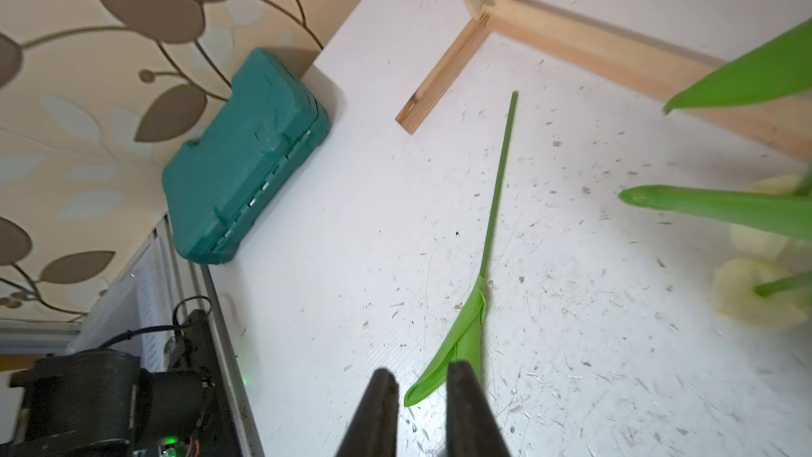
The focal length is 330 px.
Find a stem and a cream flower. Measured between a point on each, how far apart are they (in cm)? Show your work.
Stem: at (499, 180), depth ≈ 29.3 cm
Cream flower: at (778, 311), depth ≈ 17.8 cm
Gap in the image plane ≈ 13.9 cm
Depth gap = 29.3 - 17.8 = 11.5 cm
Straight-line distance = sqrt(gap in the image plane^2 + depth gap^2) = sqrt(13.9^2 + 11.5^2) = 18.0 cm
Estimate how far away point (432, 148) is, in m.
0.34
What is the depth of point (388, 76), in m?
0.41
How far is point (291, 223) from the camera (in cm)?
41.1
